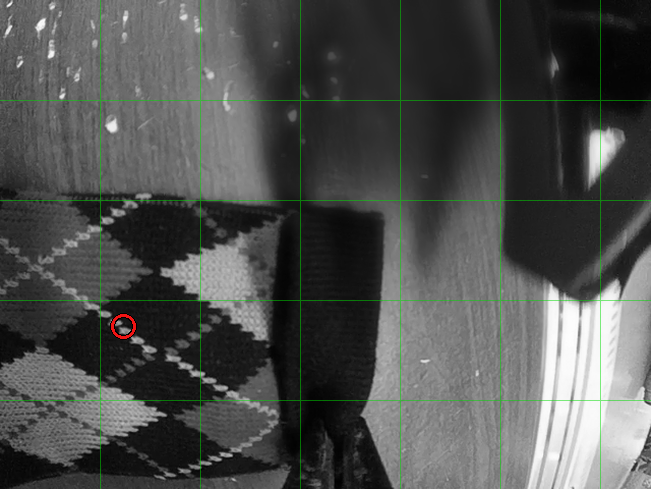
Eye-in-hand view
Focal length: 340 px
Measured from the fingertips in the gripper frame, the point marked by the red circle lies 5 cm left, 4 cm up and 1 cm back.
